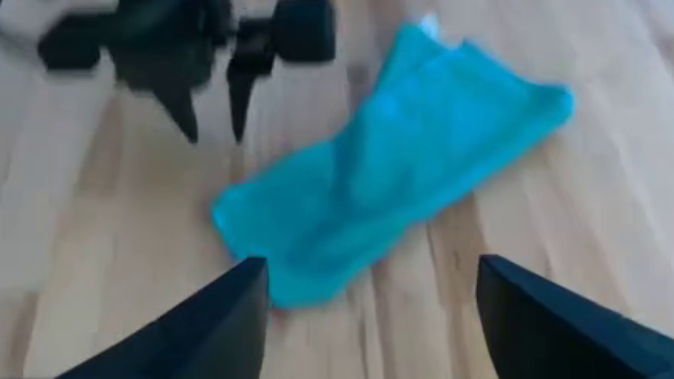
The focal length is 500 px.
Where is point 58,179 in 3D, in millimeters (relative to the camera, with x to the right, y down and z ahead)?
(-206, -7, 366)

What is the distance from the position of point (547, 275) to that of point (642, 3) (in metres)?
0.356

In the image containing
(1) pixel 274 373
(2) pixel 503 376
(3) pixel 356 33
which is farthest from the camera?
(3) pixel 356 33

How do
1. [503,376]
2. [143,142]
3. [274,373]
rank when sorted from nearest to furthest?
[503,376], [274,373], [143,142]

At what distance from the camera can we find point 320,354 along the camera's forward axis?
31.9cm

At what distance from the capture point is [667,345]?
0.067m

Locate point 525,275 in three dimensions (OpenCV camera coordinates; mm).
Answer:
(34, 16, 93)

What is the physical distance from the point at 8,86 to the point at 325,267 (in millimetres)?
303

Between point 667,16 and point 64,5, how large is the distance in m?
0.599

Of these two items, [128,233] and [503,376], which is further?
[128,233]

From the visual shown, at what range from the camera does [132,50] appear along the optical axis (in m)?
0.277

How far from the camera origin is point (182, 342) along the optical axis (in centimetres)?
6.7

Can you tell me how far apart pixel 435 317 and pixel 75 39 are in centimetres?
28.0

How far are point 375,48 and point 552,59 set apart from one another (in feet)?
0.555

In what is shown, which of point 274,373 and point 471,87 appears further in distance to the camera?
point 471,87

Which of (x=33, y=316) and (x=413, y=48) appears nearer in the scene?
(x=33, y=316)

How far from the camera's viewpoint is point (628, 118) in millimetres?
450

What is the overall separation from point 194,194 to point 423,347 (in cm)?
19.3

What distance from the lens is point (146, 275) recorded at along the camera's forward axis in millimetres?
334

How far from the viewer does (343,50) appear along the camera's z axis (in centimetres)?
46.2

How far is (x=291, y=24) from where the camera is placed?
0.294 metres

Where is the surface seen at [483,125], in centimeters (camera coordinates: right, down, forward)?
(12.2, -5.4, 42.5)

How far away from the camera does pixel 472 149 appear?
16.13 inches
